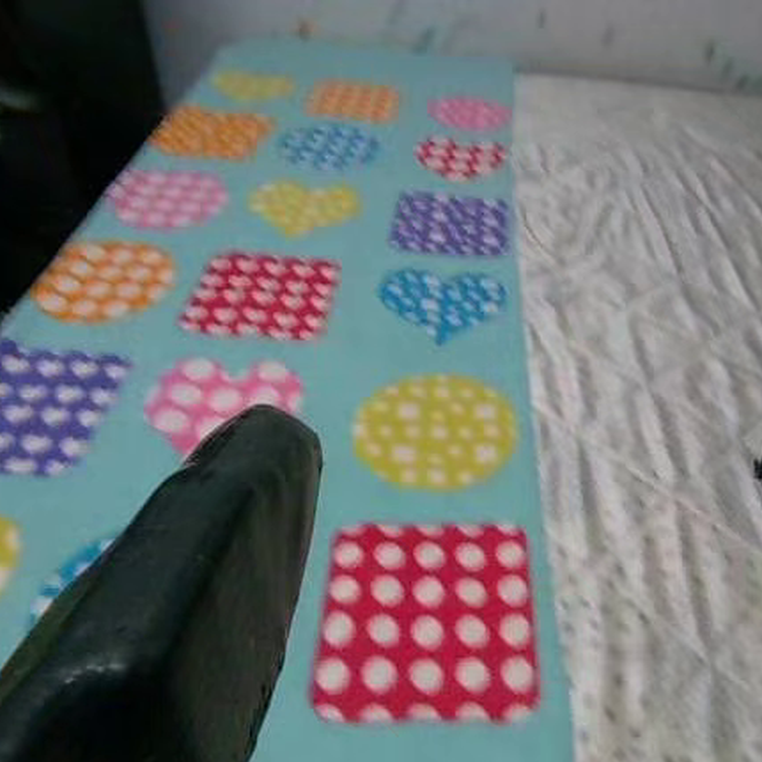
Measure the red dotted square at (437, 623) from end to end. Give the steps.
Physical size: about 13.2 cm
Opposite edges: (323, 623), (534, 623)
Size in the image = 534 - 323 = 211 px
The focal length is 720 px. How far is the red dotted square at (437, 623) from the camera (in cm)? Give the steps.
Depth = focal length * physical size / size in the image = 720 * 13.2 / 211 = 45.0 cm
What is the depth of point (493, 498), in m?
0.535
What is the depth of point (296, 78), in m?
1.096
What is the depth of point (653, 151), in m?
1.047
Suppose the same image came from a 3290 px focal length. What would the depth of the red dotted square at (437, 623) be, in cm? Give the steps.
Depth = focal length * physical size / size in the image = 3290 * 13.2 / 211 = 205.8 cm
